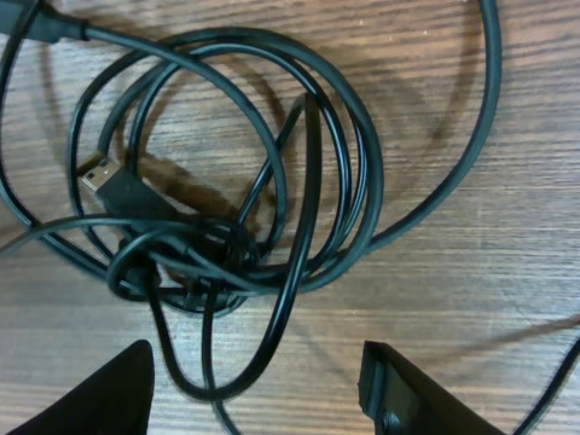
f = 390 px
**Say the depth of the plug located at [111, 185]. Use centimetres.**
Approximately 12.9 cm

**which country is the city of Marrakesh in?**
Morocco

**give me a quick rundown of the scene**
A messy bundle of dark cables lies on a wood-grain surface, with some strands running out of frame. Two dark gripper fingertips show at the bottom edge.

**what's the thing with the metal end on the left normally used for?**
Connecting devices for data or power

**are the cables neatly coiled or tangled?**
They're tangled in a loose, messy bundle.

